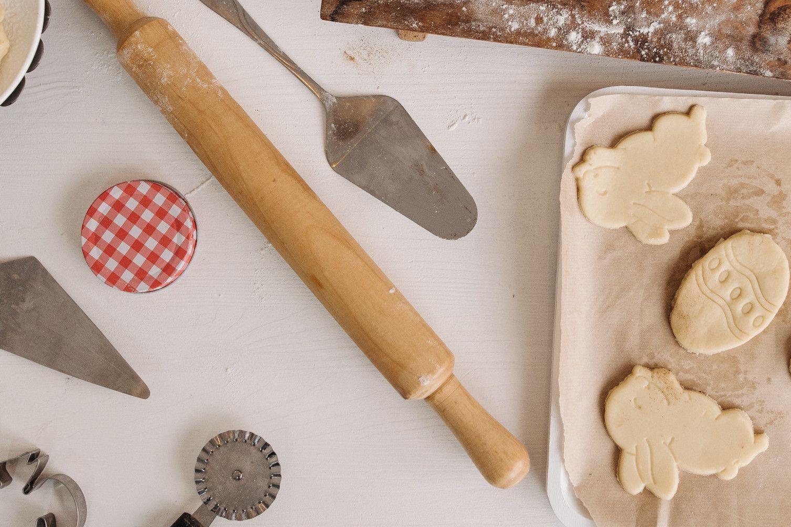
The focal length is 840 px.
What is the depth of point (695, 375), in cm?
52.2
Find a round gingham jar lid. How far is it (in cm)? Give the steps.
Pixel: (138, 236)
Edges: (82, 251), (194, 222)
Span in the image = sqrt((194 - 82)^2 + (251 - 222)^2) = 116 px
Real span: about 7.4 cm
Depth = focal length * real span / span in the image = 840 * 7.4 / 116 = 53.6 cm
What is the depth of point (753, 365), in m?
0.523
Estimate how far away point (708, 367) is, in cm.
52.2
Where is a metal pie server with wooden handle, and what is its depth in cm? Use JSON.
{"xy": [11, 304], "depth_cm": 54.5}
